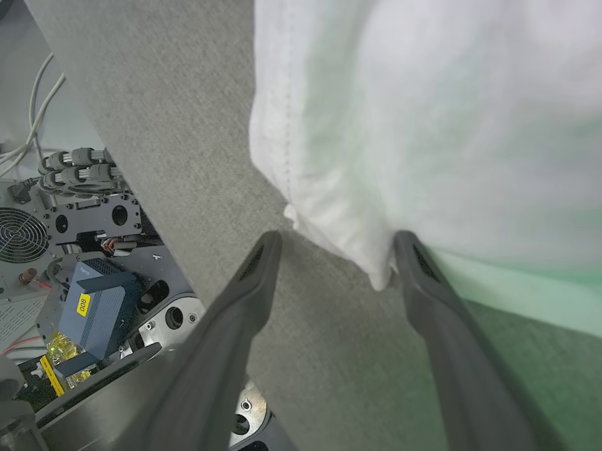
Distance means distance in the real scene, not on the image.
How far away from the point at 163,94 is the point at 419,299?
0.445ft

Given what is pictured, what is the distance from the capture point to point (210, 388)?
0.062 metres

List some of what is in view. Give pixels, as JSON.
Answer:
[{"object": "white sleeve", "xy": [466, 125]}]

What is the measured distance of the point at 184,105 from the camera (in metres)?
0.138

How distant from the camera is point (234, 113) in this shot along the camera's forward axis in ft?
0.422

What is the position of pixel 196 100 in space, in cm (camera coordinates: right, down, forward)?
(-4.4, -5.4, 13.5)

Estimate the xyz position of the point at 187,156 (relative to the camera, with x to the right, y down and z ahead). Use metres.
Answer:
(-0.049, -0.030, 0.138)

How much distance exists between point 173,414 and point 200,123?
112 millimetres

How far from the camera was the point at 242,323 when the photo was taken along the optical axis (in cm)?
7.7

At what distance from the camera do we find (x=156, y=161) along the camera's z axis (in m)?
0.144

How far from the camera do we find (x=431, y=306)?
0.246 ft

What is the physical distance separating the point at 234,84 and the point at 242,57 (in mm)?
11

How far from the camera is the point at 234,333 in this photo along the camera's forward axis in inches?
2.88

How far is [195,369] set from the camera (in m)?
0.065
